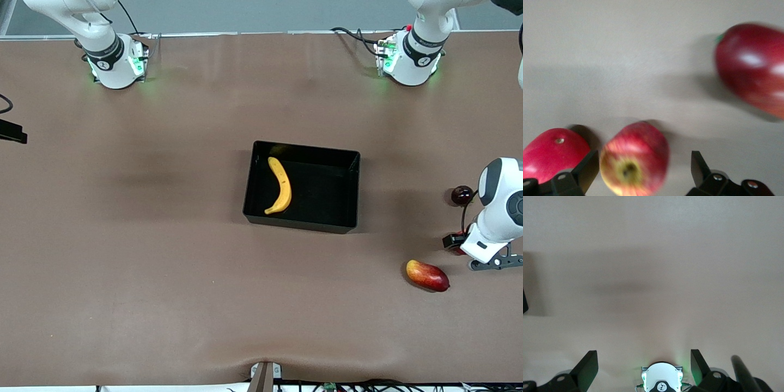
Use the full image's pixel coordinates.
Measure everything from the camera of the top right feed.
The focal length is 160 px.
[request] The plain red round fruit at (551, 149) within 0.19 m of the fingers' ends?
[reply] Yes.
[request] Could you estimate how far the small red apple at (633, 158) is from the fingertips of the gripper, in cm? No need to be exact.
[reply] 3 cm.
